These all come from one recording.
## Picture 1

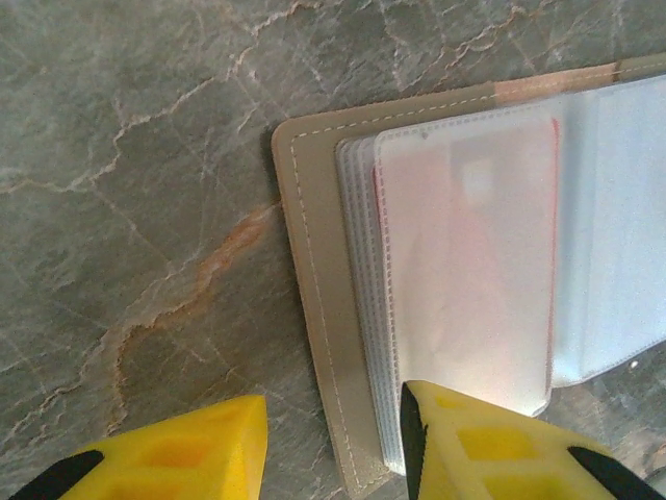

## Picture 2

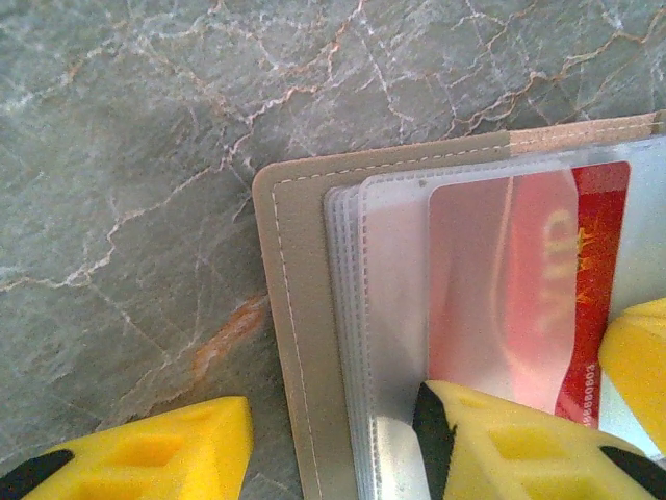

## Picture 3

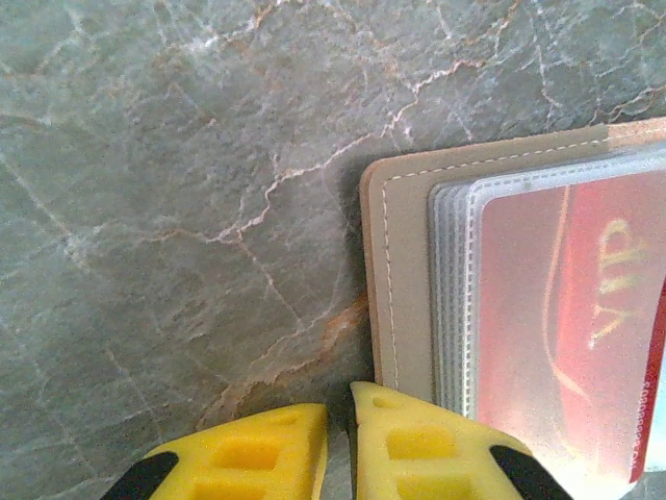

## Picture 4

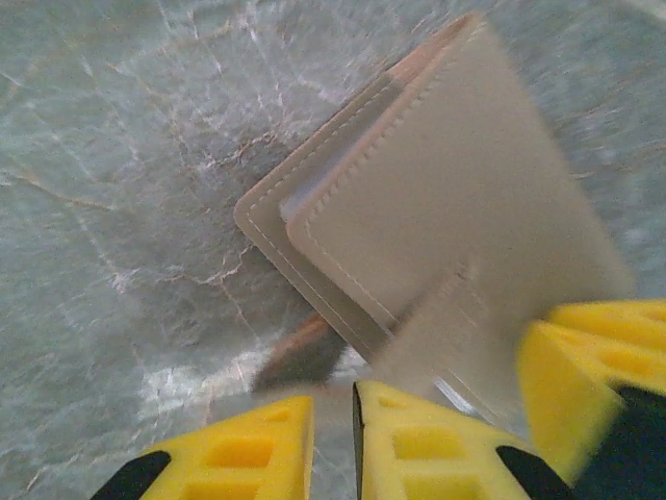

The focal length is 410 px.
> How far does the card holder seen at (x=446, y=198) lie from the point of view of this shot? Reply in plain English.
The camera is 10.3 cm from the card holder seen at (x=446, y=198).
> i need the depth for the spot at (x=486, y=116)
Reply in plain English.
10.1 cm or so.
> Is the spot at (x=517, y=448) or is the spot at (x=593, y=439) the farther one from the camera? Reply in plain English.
The spot at (x=593, y=439).
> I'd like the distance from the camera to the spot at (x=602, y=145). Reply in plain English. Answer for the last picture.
13.6 cm or so.
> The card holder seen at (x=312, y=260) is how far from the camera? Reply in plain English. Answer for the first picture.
Looks like 10.1 cm.
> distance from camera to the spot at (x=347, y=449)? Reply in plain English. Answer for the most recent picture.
It's 14.0 cm away.
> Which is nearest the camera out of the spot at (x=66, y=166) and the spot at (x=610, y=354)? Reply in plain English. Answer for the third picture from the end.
The spot at (x=66, y=166), I think.
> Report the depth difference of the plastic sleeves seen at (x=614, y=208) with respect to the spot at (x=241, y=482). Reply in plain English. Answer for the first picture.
4.9 cm behind.
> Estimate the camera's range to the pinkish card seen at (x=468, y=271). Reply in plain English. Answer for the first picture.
The pinkish card seen at (x=468, y=271) sits about 10.5 cm away.
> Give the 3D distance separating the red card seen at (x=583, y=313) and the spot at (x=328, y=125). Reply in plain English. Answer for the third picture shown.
Roughly 6.8 cm in a straight line.
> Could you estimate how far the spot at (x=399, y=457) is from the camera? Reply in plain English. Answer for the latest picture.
Somewhere near 6.7 cm.
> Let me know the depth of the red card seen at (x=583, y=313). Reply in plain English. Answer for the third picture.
Its depth is about 8.8 cm.
